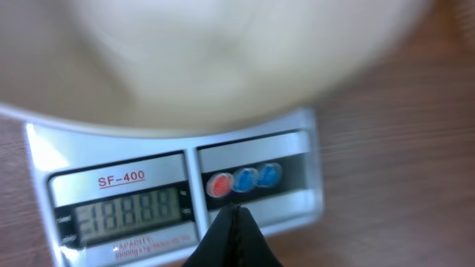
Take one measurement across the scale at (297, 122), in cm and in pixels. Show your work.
Real size ~ 15.4 cm
Edge pixels: (36, 196), (322, 183)
Size in pixels = sqrt((322 - 36)**2 + (196 - 183)**2) = 286 px
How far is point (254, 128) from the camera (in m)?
0.14
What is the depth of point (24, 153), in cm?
13.1
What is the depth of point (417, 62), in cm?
19.6
